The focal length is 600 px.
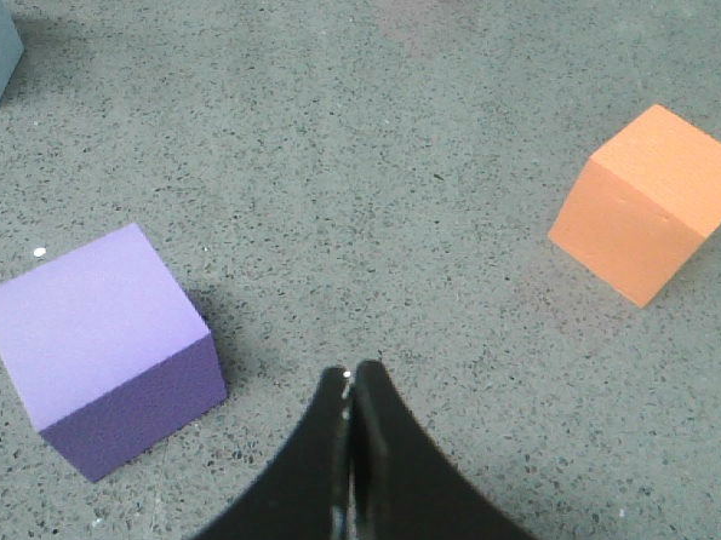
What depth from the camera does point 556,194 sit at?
34.5 centimetres

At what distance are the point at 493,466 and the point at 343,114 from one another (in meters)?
0.221

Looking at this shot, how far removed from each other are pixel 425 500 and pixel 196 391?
181 millimetres

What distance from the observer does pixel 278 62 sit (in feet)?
1.273

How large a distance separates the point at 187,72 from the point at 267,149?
0.085 meters

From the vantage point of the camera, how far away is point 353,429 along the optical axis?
98mm

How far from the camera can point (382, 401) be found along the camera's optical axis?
98 mm

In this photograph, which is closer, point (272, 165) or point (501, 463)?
point (501, 463)

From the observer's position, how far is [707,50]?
1.434 feet

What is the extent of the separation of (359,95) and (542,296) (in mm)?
172

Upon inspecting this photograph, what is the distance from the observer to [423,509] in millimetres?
71

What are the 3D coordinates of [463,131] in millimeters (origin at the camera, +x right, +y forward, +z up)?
(64, 367, 86)

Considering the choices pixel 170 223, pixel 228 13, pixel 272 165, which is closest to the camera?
pixel 170 223

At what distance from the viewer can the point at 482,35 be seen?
0.424 metres

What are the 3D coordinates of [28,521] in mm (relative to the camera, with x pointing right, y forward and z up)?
(-125, 228, -94)

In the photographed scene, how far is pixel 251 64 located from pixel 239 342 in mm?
199

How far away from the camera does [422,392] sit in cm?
27.1

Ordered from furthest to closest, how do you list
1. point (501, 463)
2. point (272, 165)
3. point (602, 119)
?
point (602, 119), point (272, 165), point (501, 463)

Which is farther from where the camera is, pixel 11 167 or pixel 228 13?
pixel 228 13

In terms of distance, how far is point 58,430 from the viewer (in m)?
0.195

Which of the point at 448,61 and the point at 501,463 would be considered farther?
the point at 448,61

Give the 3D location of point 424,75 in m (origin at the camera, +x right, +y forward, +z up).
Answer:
(0.043, 0.393, 0.129)
